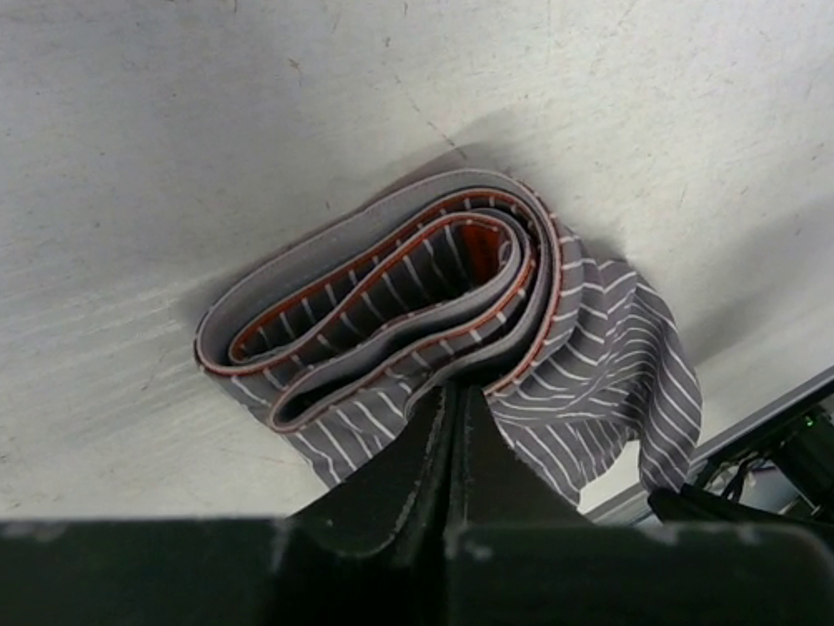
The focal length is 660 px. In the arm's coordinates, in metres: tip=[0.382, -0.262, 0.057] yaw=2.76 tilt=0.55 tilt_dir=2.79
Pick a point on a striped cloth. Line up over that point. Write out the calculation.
Striped cloth: at (451, 278)
Going straight down, the gripper lands at: (448, 375)
Gap right in the picture: about 0.011 m
Gap up in the picture: about 0.010 m
Picture right, in the arm's axes = (cos(yaw), sin(yaw)) = (cos(2.76), sin(2.76)) = (-0.928, 0.372)
Picture up, in the arm's axes = (-sin(yaw), cos(yaw)) = (-0.372, -0.928)
Move = gap right * picture right + gap up * picture up = 0.011 * (-0.928, 0.372) + 0.010 * (-0.372, -0.928) = (-0.014, -0.005) m
New position = tip + move = (0.382, -0.262) + (-0.014, -0.005) = (0.368, -0.267) m
Length of the move = sqrt((-0.014)^2 + (-0.005)^2) = 0.015 m
Lined up before moving (within 0.02 m)? 0.015 < 0.02, so yes
